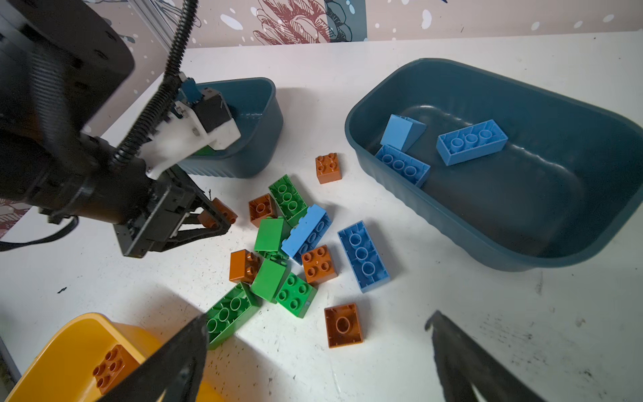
From the fingertips, the distance to the brown lego seen at (342,327) comes to 139mm.
The separation between the fingertips and the yellow tray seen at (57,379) measures 350mm.
The z-distance from the camera to the green brick seen at (233,310) is 248mm.
For alignment with the green brick seen at (233,310), the direction of travel is left.
